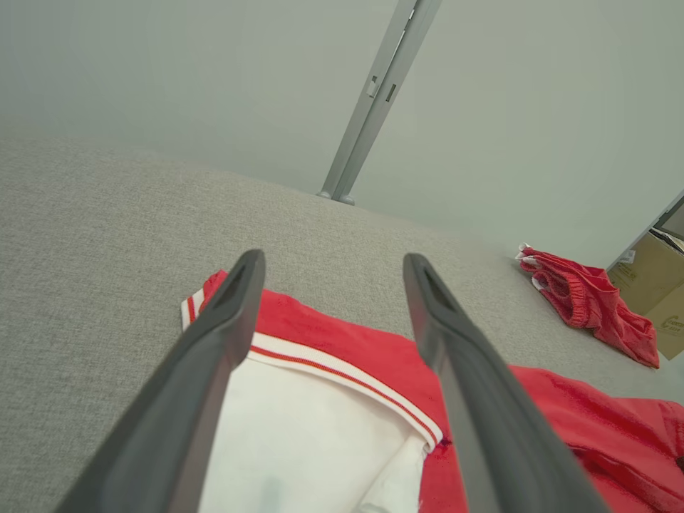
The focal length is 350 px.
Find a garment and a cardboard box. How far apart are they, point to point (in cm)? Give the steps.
Garment: pixel (575, 286), depth ≈ 37.3 cm
Cardboard box: pixel (680, 287), depth ≈ 81.0 cm
Offset in the image plane ≈ 59.5 cm
Depth offset = 81.0 - 37.3 = 43.7 cm
Total distance = sqrt(offset in the image plane^2 + depth offset^2) = sqrt(59.5^2 + 43.7^2) = 73.8 cm
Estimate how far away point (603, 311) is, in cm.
36.4
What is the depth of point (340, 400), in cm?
20.0
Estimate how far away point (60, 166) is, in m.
0.277
